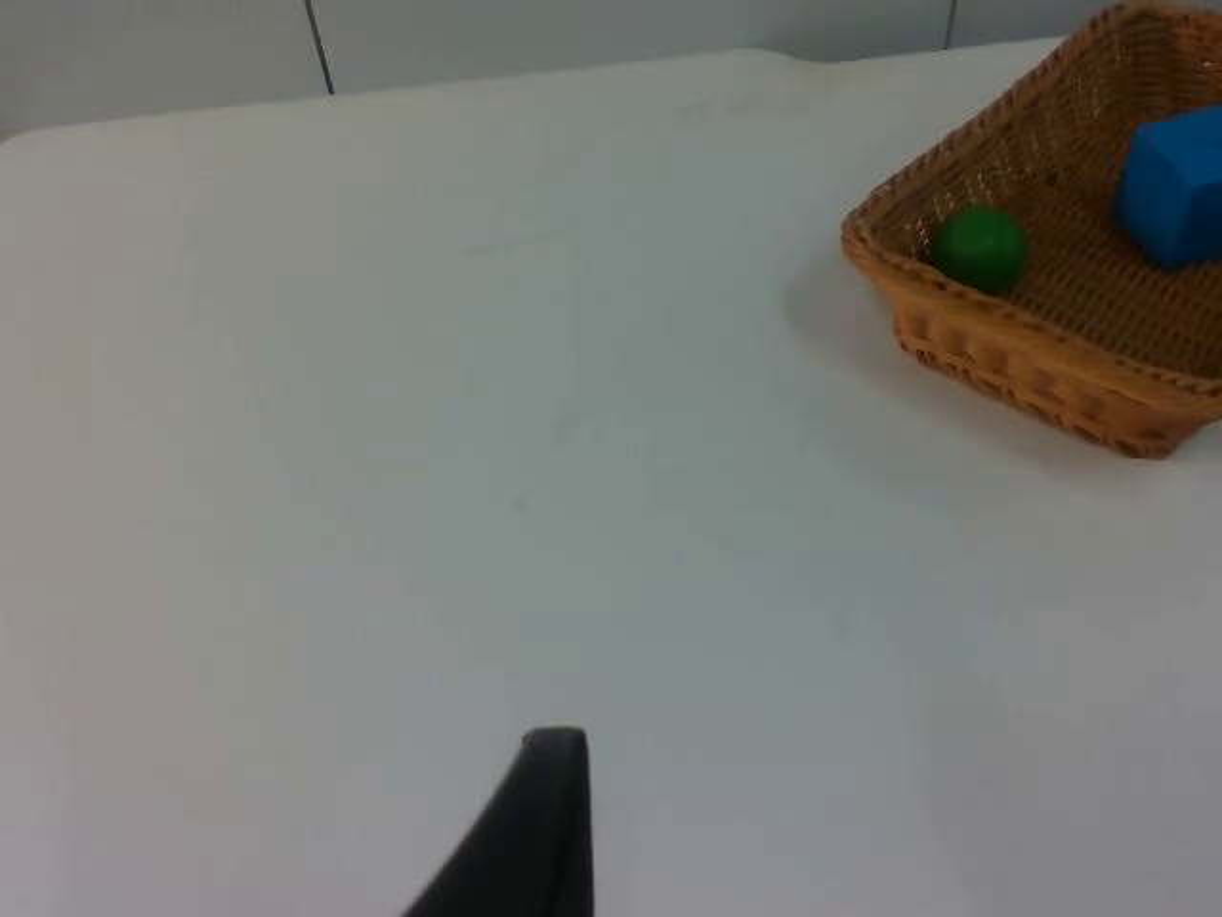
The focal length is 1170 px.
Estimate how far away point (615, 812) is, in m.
0.415
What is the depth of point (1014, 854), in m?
0.401
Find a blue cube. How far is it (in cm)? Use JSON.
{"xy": [1169, 205], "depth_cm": 55.0}
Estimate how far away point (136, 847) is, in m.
0.413
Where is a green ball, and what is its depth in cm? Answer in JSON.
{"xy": [982, 239], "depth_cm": 53.9}
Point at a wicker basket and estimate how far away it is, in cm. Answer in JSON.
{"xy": [1072, 352], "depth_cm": 47.1}
